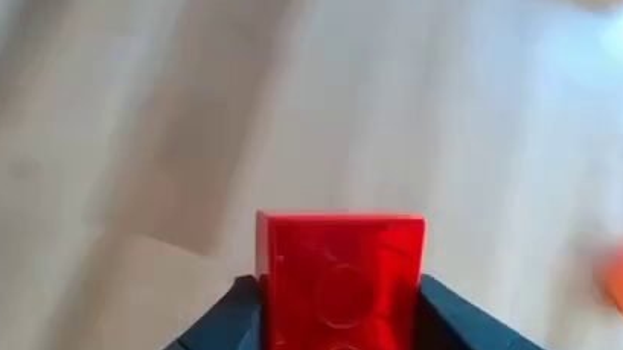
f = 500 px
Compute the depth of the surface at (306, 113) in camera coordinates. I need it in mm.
approximately 198 millimeters
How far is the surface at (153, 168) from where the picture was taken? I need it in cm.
approximately 16.6 centimeters
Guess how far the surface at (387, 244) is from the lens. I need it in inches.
approximately 3.6 inches
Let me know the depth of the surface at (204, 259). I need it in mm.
approximately 171 millimeters
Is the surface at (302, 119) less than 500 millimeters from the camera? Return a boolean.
true
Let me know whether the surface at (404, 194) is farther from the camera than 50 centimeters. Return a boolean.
false
